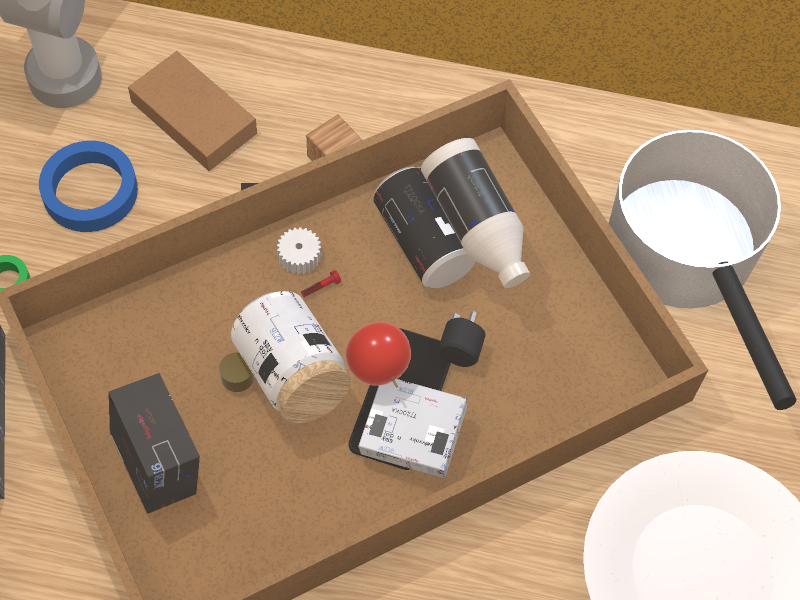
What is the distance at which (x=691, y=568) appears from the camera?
1.383 metres

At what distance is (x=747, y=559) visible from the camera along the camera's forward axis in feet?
4.557

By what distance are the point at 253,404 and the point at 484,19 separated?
22.17 inches

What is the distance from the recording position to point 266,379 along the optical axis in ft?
4.518

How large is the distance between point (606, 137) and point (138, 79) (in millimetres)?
540

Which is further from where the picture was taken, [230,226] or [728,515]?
[230,226]

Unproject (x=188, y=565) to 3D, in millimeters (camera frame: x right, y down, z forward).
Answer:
(-206, 258, 1370)

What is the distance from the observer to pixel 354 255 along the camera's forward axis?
5.047 ft

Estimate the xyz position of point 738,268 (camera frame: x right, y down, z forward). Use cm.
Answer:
(35.0, -3.3, 145.8)

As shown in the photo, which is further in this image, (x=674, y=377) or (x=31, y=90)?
(x=31, y=90)

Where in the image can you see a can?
(421, 228)

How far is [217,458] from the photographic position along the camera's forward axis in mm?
1423

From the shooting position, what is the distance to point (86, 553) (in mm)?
1376

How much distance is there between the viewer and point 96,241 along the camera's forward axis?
1.540 metres

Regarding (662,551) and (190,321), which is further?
(190,321)

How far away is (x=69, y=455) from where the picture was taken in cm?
134.4

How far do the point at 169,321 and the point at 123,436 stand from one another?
175 mm

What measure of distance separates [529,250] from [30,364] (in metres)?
0.544

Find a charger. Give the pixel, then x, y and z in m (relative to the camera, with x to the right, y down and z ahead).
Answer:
(462, 341), at (0.064, 0.042, 1.443)
